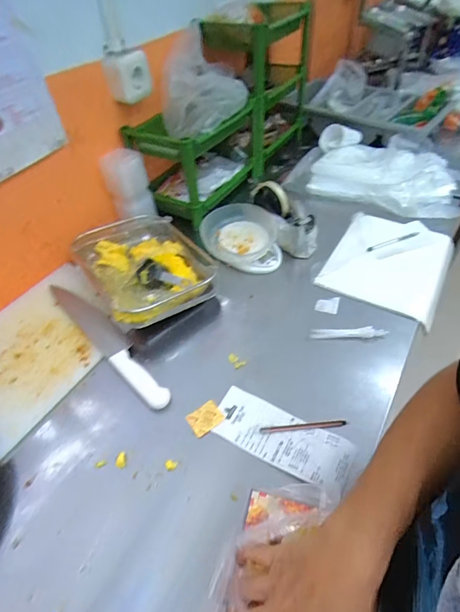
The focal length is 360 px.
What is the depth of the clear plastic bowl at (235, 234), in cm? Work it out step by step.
Edge pixels: (199, 237), (277, 237)
Actual span across the view ~ 16.7 cm
Span in pixels = 277 - 199 = 78 px
Depth = focal length * actual span / span in pixels = 360 * 16.7 / 78 = 77.1 cm
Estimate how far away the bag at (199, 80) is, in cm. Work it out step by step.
Edge pixels: (183, 34), (240, 110)
Actual span across the view ~ 20.9 cm
Span in pixels = sqrt((240 - 183)**2 + (110 - 34)**2) = 95 px
Depth = focal length * actual span / span in pixels = 360 * 20.9 / 95 = 79.2 cm
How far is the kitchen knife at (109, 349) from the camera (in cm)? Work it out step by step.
Edge pixels: (56, 285), (165, 407)
Actual span across the view ~ 29.3 cm
Span in pixels = sqrt((165 - 56)**2 + (407 - 285)**2) = 164 px
Depth = focal length * actual span / span in pixels = 360 * 29.3 / 164 = 64.3 cm
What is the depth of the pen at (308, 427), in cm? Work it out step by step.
Edge pixels: (259, 431), (347, 422)
Actual span across the view ~ 12.8 cm
Span in pixels = sqrt((347 - 259)**2 + (431 - 422)**2) = 88 px
Depth = focal length * actual span / span in pixels = 360 * 12.8 / 88 = 52.4 cm
